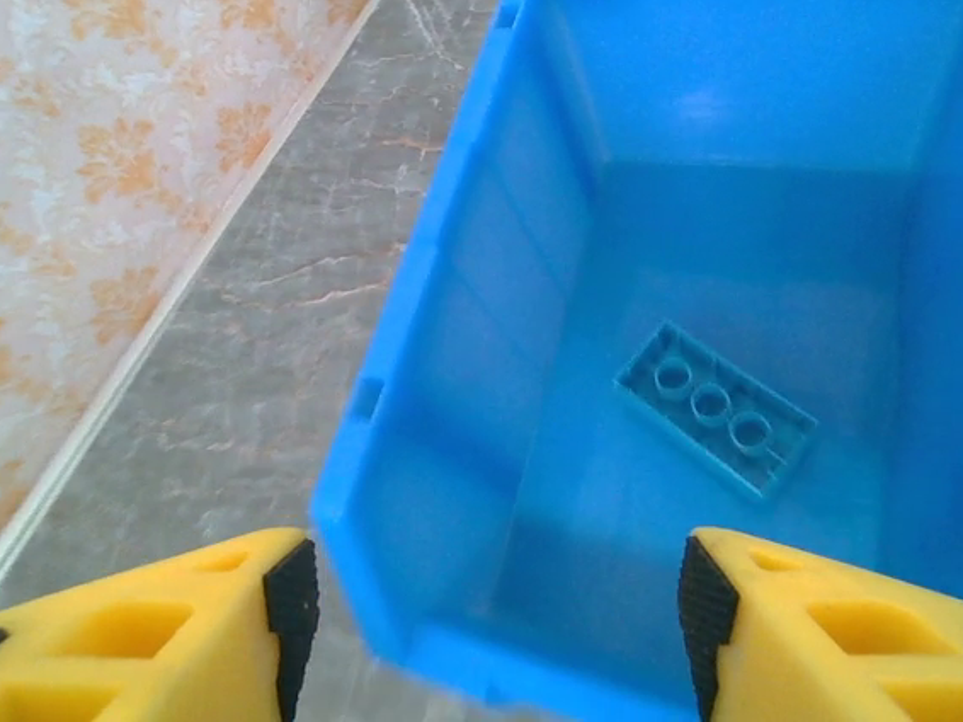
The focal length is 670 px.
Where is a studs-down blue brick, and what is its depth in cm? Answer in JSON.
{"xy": [713, 411], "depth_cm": 23.2}
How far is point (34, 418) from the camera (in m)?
0.411
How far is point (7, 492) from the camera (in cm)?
41.0
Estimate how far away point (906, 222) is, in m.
0.254
